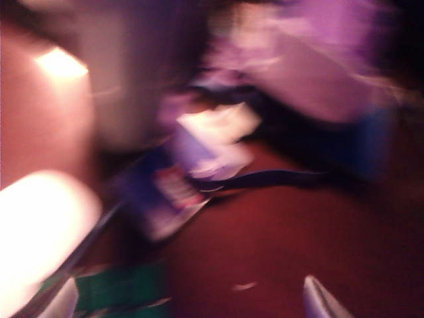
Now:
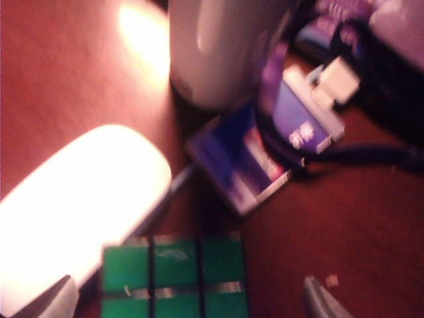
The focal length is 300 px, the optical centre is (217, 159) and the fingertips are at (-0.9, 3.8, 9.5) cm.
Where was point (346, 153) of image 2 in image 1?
[251, 178]
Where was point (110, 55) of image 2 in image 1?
[38, 112]
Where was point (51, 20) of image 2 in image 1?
out of view
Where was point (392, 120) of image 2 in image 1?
[289, 147]
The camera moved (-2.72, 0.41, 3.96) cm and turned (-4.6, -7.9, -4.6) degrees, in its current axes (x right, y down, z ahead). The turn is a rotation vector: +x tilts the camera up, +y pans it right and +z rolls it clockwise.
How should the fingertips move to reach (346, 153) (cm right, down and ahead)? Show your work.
In image 1: (251, 178)
Lens distortion: small
Corrected for the turn = (251, 178) rotated by (4.6, 7.9, 4.6) degrees = (293, 158)
Parallax in x = 293 - 346 = -53 px
Pixels from centre = 293 - 217 = 76 px
Depth = (focal length · move right - pixels from centre · move ahead) / parallax = (300 · (-2.72) - 76 · 3.96) / (-53) = (-816 - 300.96) / (-53) = -1116.96 / (-53) = 21.1 cm
Right of the camera = (x - centre x) · depth / focal length = (346 - 217) · 21.1 / 300 = 9.1 cm
Down from the camera = (y - centre y) · depth / focal length = (153 - 159) · 21.1 / 300 = -0.4 cm
Offset = (right, down, depth) - fingertips = (9.1, -0.4, 21.1) - (-0.9, 3.8, 9.5) = (10.0, -4.2, 11.6) cm
Between the fingers? no
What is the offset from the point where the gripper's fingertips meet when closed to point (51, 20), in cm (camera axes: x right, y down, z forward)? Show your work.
In image 1: out of view, so can't triangulate
Estimated depth ≈ 21.0 cm
Right of the camera = (x - centre x) · depth / focal length = (51 - 217) · 21.0 / 300 = -11.6 cm
Down from the camera = (y - centre y) · depth / focal length = (20 - 159) · 21.0 / 300 = -9.7 cm
Offset = (right, down, depth) - fingertips = (-11.6, -9.7, 21.0) - (-0.9, 3.8, 9.5) = (-10.7, -13.5, 11.5) cm
Between the fingers? no
